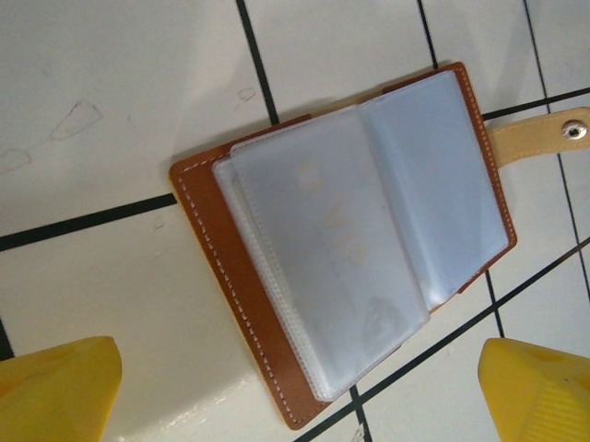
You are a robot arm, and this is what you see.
Question: In terms of depth, which comes first from the camera: the point at x=384, y=141 or the point at x=230, y=260?
(1) the point at x=384, y=141 (2) the point at x=230, y=260
Answer: (2) the point at x=230, y=260

Question: How far off is the point at x=546, y=356 from whoever took this picture?
(1) 15.3 cm (2) 7.8 cm
Answer: (2) 7.8 cm

Question: Along the viewing direction, how far away is the card holder at x=350, y=267?
(1) 29.4 cm (2) 3.3 cm (3) 14.2 cm (4) 6.9 cm
Answer: (3) 14.2 cm

